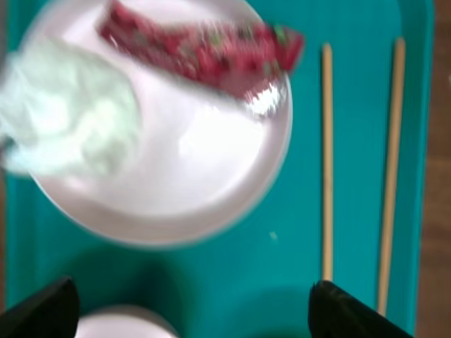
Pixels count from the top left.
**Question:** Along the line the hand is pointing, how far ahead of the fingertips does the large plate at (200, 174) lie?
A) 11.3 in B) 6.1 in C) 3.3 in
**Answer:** B

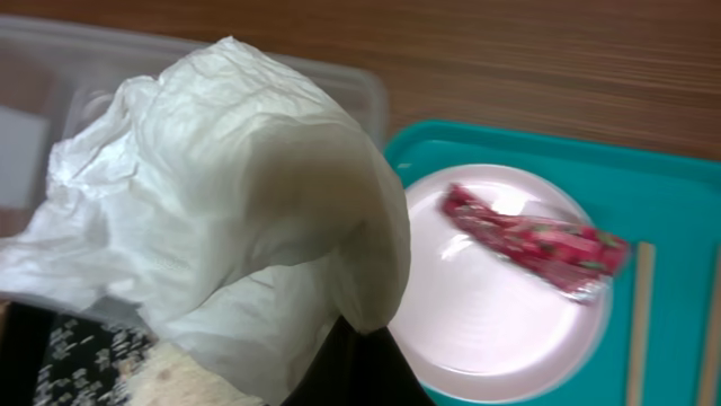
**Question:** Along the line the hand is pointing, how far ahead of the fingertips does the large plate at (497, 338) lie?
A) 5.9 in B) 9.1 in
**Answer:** A

